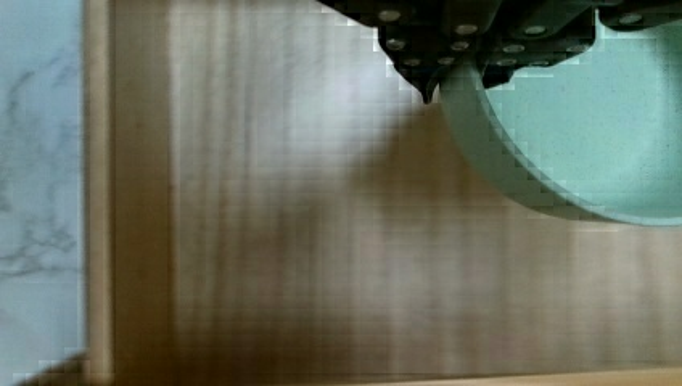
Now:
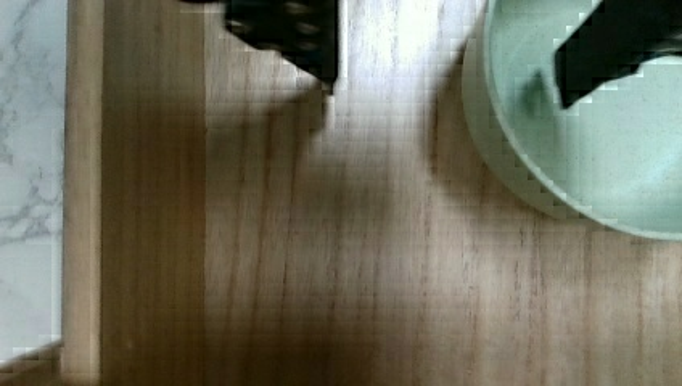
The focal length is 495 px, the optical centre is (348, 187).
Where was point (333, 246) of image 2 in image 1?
[278, 274]
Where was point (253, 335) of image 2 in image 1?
[215, 346]
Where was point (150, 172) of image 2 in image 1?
[139, 230]
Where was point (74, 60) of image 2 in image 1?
[93, 163]
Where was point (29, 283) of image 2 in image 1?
[26, 311]
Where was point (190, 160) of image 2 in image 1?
[165, 212]
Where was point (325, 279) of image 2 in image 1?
[272, 299]
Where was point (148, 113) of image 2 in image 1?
[138, 187]
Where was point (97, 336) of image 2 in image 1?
[111, 348]
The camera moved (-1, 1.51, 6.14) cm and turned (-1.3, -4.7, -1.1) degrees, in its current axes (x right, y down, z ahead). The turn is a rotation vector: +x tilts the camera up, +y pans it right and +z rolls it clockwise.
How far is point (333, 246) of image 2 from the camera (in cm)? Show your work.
Match in image 1: (278, 274)
Lens distortion: small
With the camera's turn undone = (278, 274) rotated by (1.3, 4.7, 1.1) degrees = (318, 261)
Disparity in x = 318 - 333 = -15 px
Pixels from centre = 318 - 348 = -30 px
Depth = (focal length * move right - pixels from centre * move ahead) / disparity = (495 * (-1) - (-30) * 6.14) / (-15) = (-495 - (-184.2)) / (-15) = -310.8 / (-15) = 20.7 cm
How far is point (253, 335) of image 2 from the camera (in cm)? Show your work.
Match in image 1: (215, 346)
Lens distortion: small
With the camera's turn undone = (215, 346) rotated by (1.3, 4.7, 1.1) degrees = (256, 329)
Disparity in y = 329 - 335 = -6 px, too small to triangulate
Depth ≈ 19.5 cm
